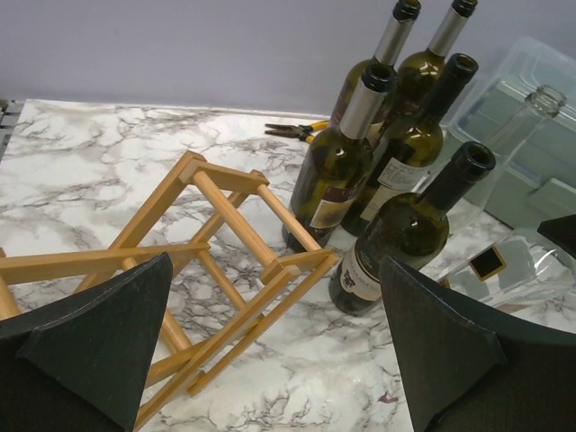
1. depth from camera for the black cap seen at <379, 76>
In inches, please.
Somewhere near 11.9 in.
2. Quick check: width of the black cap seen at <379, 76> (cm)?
roughly 3.0 cm
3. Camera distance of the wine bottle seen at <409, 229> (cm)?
Looks like 33.0 cm.
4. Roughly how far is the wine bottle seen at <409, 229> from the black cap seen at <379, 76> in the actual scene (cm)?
Just about 14.0 cm.
